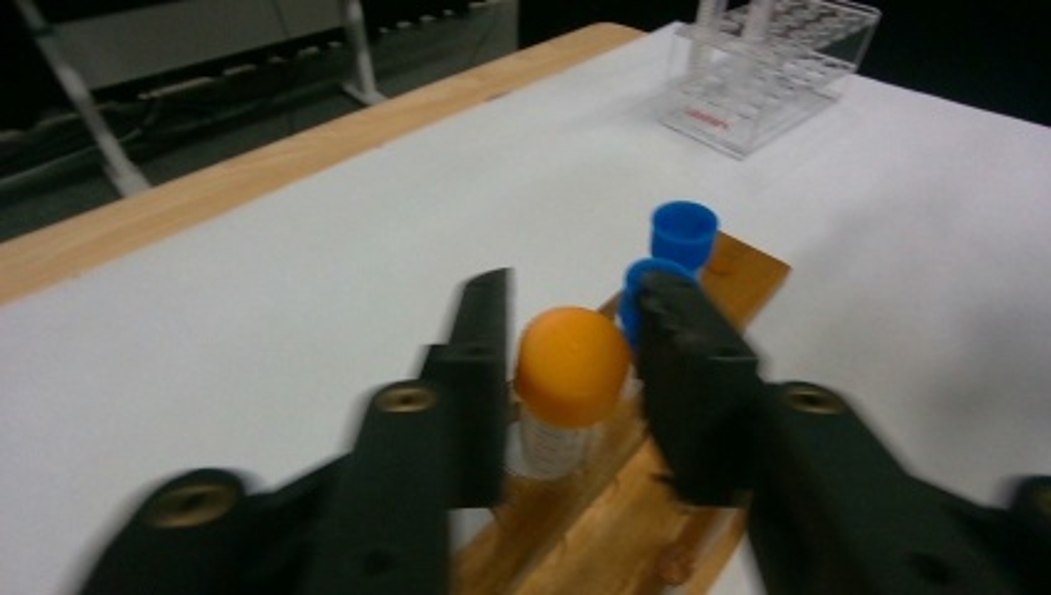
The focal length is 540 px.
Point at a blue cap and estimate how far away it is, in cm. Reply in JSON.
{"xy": [685, 231], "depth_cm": 13.5}
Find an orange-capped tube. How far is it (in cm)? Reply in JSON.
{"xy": [573, 353], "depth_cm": 8.9}
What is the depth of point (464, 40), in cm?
224.7
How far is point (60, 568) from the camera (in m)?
0.186
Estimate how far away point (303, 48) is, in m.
2.030
